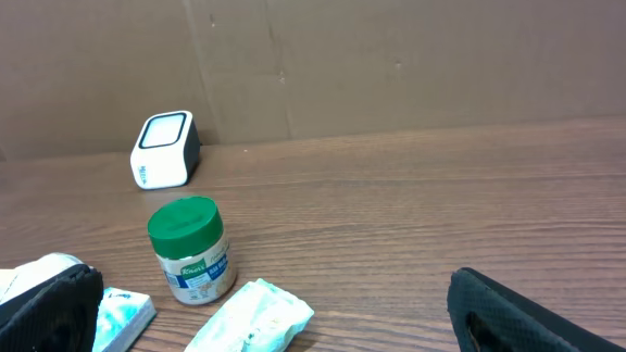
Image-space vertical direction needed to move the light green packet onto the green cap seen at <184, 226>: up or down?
up
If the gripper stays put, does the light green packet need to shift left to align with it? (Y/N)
N
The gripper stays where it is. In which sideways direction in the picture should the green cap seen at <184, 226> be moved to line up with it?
right
